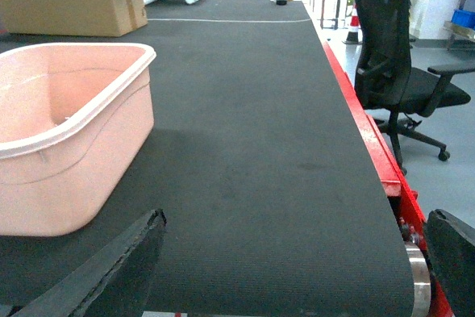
> Quick check: fingertips to the box at (x=73, y=163), along the approach axis, how far, in inches? Round it. Just the number.
8
> You're trying to reach the box at (x=73, y=163). Move left or right?
left
